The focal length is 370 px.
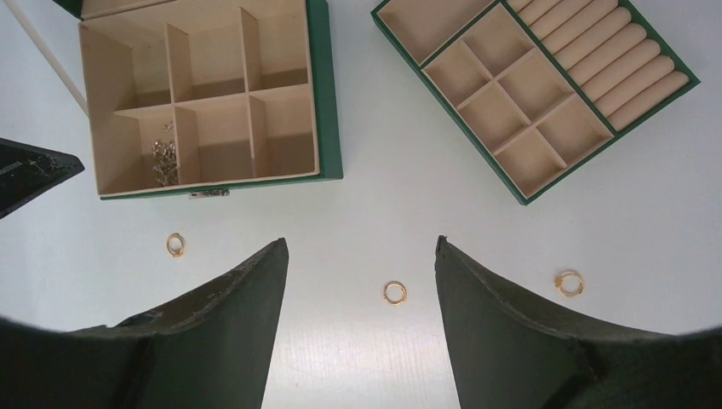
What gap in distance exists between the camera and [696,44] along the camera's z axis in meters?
0.293

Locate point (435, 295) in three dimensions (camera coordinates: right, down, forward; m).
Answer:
(0.067, 0.085, 0.347)

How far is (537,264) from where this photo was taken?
1.073 ft

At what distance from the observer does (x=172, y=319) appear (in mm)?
71

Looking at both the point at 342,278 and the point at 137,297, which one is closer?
the point at 342,278

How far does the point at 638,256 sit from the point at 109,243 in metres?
0.539

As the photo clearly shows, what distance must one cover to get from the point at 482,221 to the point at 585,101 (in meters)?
0.127

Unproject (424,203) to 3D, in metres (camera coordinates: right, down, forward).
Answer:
(0.056, -0.001, 0.344)

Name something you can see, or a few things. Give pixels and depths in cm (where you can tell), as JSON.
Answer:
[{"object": "mid ring", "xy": [394, 292]}, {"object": "tray", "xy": [482, 115], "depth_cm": 32.0}]

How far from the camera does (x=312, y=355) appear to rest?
0.376 meters

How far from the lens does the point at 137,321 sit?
7.2 centimetres

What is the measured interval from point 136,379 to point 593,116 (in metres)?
0.338

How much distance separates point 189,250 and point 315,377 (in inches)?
7.49

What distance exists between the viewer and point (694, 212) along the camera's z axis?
30.0 cm

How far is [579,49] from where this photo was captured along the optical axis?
29.2cm

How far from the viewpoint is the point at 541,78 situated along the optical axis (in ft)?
1.003

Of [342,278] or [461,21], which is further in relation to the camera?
[342,278]

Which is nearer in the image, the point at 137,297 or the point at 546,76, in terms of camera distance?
the point at 546,76
